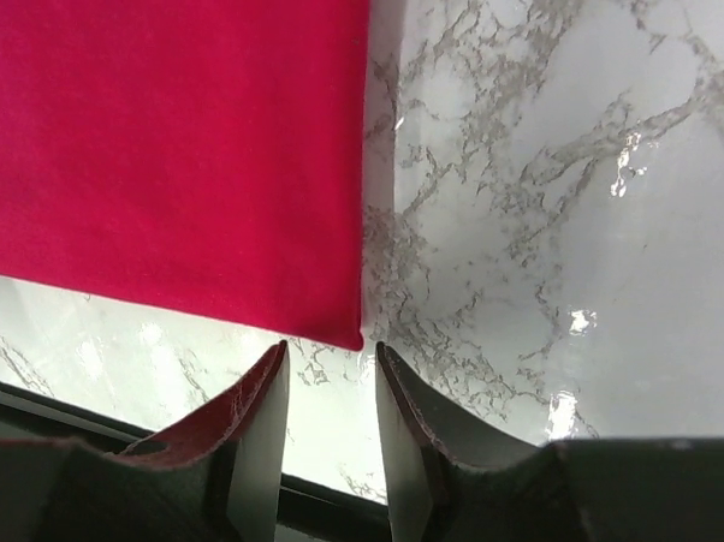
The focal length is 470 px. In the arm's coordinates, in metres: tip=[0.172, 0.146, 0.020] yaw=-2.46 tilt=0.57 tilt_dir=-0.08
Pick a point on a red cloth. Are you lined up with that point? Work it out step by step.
Red cloth: at (159, 153)
Going straight down, the gripper lands at: (337, 347)
Error right in the image ≈ -0.056 m
Error up in the image ≈ 0.058 m
Image right, in the arm's axes = (cos(yaw), sin(yaw)) = (cos(-2.46), sin(-2.46)) = (-0.777, -0.630)
Image up, in the arm's axes = (-sin(yaw), cos(yaw)) = (0.630, -0.777)
Move = error right × image right + error up × image up = -0.056 × (-0.777, -0.630) + 0.058 × (0.630, -0.777) = (0.080, -0.010) m
Goal = tip + move = (0.172, 0.146) + (0.080, -0.010) = (0.252, 0.136) m
Length of the move = √(0.080² + (-0.010)²) = 0.081 m
Lined up (within 0.02 m)? 0.081 ≥ 0.02, so no
